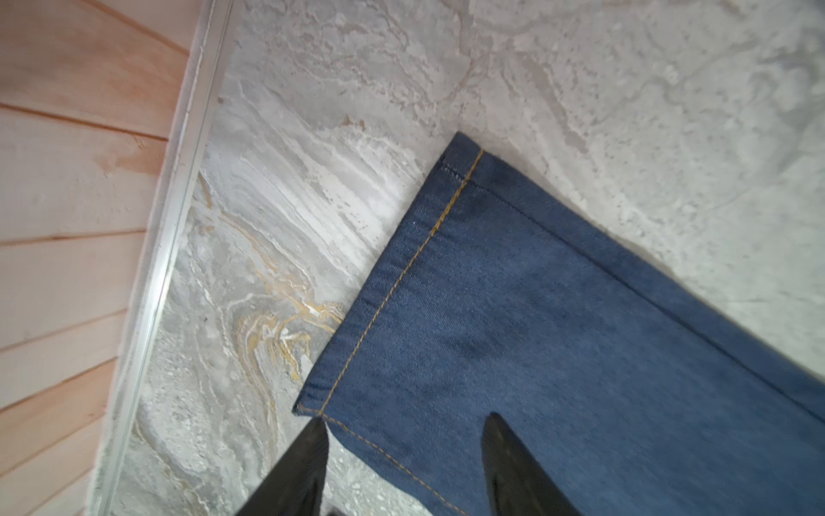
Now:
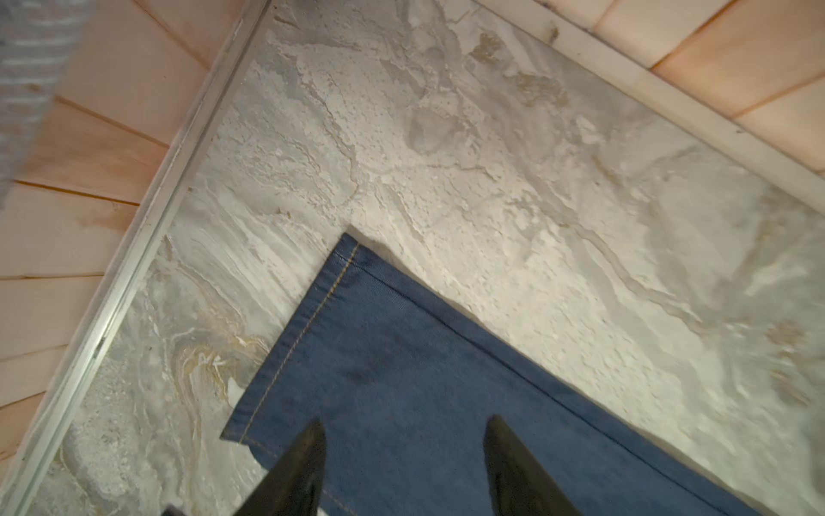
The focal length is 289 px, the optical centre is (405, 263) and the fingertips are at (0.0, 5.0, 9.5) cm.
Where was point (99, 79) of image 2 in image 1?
out of view
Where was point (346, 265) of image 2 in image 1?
[462, 185]
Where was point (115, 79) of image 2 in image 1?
out of view
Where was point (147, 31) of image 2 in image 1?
out of view
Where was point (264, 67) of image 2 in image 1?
out of view
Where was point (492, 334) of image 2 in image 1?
[696, 297]
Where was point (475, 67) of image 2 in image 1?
out of view
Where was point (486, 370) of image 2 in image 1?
[681, 351]
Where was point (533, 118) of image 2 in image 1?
out of view
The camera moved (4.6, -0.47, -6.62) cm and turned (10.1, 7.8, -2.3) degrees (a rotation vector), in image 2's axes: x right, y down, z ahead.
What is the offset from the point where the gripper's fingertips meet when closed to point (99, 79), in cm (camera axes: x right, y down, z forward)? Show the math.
Match in image 1: out of view, so can't triangulate
Estimated depth ≈ 17.5 cm
Right of the camera ≈ -18.5 cm
Down from the camera ≈ -10.5 cm
Offset = (right, down, depth) - fingertips = (-18.5, -10.5, 17.5) - (0.0, 5.0, 9.5) = (-18.5, -15.5, 8.0) cm
Would the fingertips close on that exact spot? no
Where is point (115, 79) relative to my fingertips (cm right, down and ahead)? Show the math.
Match in image 1: out of view, so can't triangulate
Estimated depth ≈ 18.0 cm
Right of the camera ≈ -18.1 cm
Down from the camera ≈ -10.8 cm
Offset = (right, down, depth) - fingertips = (-18.1, -10.8, 18.0) - (0.0, 5.0, 9.5) = (-18.1, -15.8, 8.5) cm
Would the fingertips close on that exact spot? no
